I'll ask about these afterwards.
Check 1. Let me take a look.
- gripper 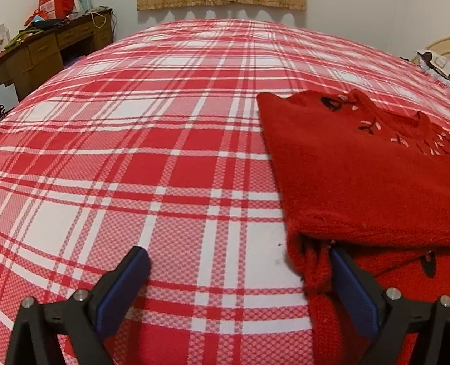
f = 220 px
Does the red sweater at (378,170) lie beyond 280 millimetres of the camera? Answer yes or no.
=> no
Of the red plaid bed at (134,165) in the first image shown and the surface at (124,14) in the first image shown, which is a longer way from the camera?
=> the surface at (124,14) in the first image shown
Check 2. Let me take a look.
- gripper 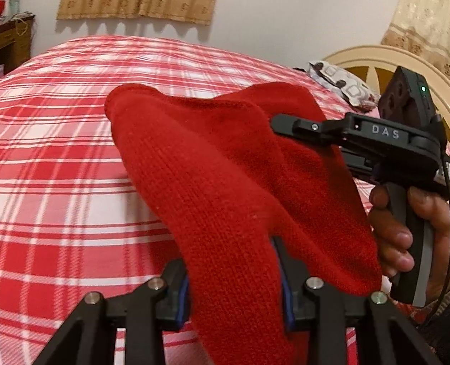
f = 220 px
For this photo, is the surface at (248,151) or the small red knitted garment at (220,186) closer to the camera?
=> the small red knitted garment at (220,186)
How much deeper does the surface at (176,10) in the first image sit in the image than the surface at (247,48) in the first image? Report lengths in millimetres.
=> roughly 1103 millimetres
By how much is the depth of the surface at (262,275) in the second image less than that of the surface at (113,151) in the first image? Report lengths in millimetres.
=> 93 millimetres
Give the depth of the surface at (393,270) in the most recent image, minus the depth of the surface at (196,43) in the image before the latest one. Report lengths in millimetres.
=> -312 millimetres
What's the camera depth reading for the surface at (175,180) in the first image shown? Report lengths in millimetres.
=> roughly 154 millimetres
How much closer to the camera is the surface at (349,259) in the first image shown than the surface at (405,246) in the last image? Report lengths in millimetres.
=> 40 millimetres
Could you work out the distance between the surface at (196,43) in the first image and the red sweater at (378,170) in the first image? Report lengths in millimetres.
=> roughly 489 millimetres
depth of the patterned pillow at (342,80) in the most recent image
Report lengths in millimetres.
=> roughly 1041 millimetres
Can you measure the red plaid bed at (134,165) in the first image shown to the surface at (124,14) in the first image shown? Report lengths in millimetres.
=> roughly 2327 millimetres
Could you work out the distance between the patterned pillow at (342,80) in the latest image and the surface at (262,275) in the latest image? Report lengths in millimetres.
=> roughly 1329 millimetres
